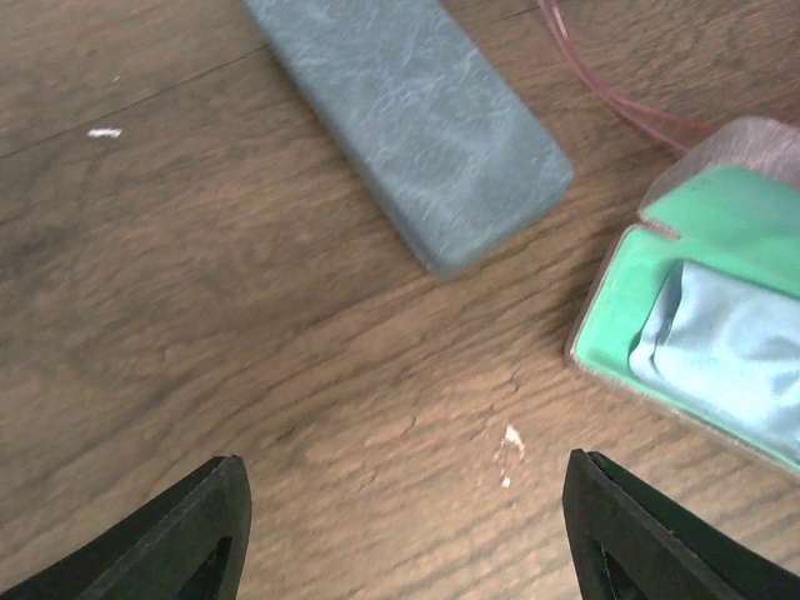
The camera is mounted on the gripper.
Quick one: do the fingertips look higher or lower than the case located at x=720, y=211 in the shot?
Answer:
Lower.
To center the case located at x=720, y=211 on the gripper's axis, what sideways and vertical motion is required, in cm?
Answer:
Right 10.8 centimeters; up 3.0 centimeters.
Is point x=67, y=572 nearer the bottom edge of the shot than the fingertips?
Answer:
Yes.
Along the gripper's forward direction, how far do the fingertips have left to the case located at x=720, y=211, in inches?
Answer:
3.7 inches.
